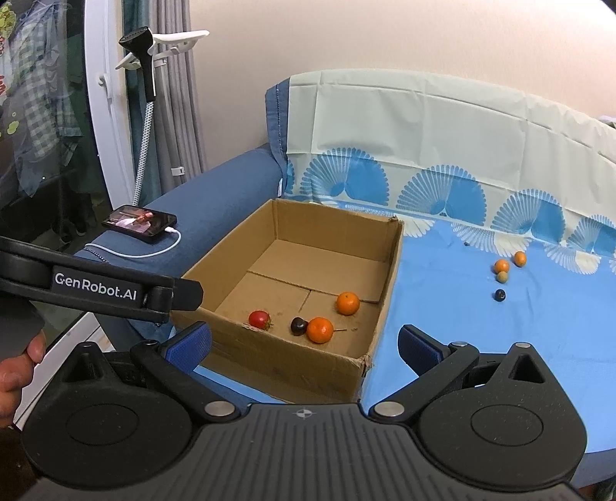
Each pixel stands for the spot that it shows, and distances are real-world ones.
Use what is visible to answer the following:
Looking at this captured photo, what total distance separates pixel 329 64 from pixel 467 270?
76.3cm

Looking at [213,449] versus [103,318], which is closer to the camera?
[213,449]

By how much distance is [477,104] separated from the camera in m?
0.605

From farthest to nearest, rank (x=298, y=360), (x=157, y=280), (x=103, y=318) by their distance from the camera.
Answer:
(x=103, y=318) → (x=298, y=360) → (x=157, y=280)

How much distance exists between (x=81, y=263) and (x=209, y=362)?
1.146 ft

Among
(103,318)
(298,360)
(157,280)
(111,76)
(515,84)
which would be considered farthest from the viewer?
(111,76)

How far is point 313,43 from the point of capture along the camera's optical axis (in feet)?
2.545

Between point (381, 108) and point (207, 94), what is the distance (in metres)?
0.741

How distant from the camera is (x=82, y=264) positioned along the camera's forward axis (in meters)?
0.086

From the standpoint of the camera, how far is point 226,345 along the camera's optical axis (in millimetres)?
351

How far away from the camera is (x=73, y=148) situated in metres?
1.187

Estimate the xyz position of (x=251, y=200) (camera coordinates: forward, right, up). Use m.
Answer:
(0.685, -0.132, 0.139)

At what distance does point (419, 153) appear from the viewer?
0.715 metres

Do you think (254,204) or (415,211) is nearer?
(254,204)

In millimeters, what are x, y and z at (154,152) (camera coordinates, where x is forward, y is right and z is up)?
(871, -533, 374)

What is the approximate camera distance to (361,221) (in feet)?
1.817

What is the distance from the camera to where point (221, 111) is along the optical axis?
40.62 inches

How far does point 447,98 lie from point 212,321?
776mm

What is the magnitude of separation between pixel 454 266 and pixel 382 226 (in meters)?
0.216

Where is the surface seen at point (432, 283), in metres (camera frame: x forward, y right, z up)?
(0.557, 0.264, -0.052)

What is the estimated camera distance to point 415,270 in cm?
59.7

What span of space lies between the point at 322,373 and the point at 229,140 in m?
1.056

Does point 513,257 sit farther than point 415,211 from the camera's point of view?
No
